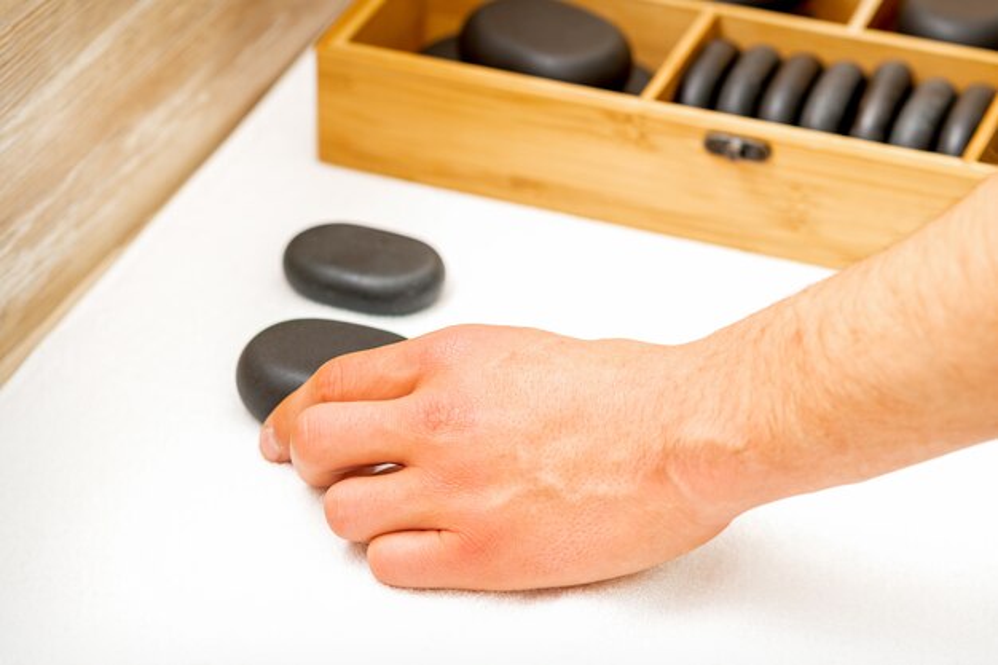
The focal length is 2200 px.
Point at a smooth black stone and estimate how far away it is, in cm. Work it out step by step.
Pixel: (297, 358)
Opposite edges: (236, 386), (394, 334)
Apparent size = √((394 - 236)² + (386 - 334)²) = 166 px
Physical size ≈ 5.2 cm
Distance from the camera = focal length × physical size / apparent size = 2200 × 5.2 / 166 = 68.9 cm
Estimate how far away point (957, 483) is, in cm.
68.9
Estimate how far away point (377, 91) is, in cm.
80.0
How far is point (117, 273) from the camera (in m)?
0.757
